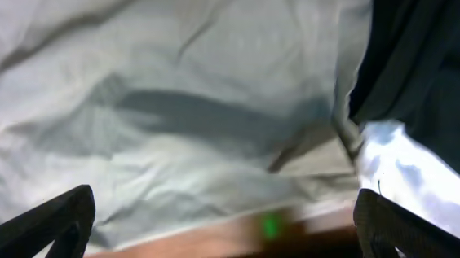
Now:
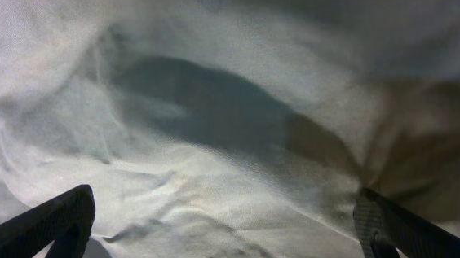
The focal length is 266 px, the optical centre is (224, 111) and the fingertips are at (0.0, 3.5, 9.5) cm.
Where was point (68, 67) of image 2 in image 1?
[81, 99]
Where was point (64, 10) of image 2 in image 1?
[85, 66]
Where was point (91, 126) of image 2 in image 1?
[98, 135]
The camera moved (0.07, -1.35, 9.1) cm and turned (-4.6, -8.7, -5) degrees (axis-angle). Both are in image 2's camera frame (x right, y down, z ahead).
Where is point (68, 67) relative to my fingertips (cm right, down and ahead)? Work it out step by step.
Same point in image 1: (81, 99)
Lens distortion: small
Corrected for the turn = (81, 99) rotated by (4.6, 8.7, 5) degrees = (131, 69)
Disparity in x = 131 - 68 = 63 px
Pixels from centre = 131 - 224 = -93 px
Depth = (focal length * move right - pixels from centre * move ahead) / disparity = (266 * 0.07 - (-93) * 9.1) / 63 = (18.62 - (-846.3)) / 63 = 864.92 / 63 = 13.7 cm
Right of the camera = (x - centre x) * depth / focal length = (68 - 224) * 13.7 / 266 = -8.0 cm
Down from the camera = (y - centre y) * depth / focal length = (67 - 111) * 13.7 / 266 = -2.3 cm
Offset = (right, down, depth) - fingertips = (-8.0, -2.3, 13.7) - (0.0, 3.5, 9.5) = (-8.0, -5.8, 4.2) cm
Would closing now pinch that exact spot? no
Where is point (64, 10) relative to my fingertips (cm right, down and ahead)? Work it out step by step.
Same point in image 1: (85, 66)
Lens distortion: small
Corrected for the turn = (85, 66) rotated by (4.6, 8.7, 5) degrees = (136, 37)
Disparity in x = 136 - 64 = 72 px
Pixels from centre = 136 - 224 = -88 px
Depth = (focal length * move right - pixels from centre * move ahead) / disparity = (266 * 0.07 - (-88) * 9.1) / 72 = (18.62 - (-800.8)) / 72 = 819.42 / 72 = 11.4 cm
Right of the camera: about -7.0 cm
Down from the camera: about -4.4 cm
Offset = (right, down, depth) - fingertips = (-7.0, -4.4, 11.4) - (0.0, 3.5, 9.5) = (-7.0, -7.9, 1.9) cm
Would closing now pinch that exact spot? no
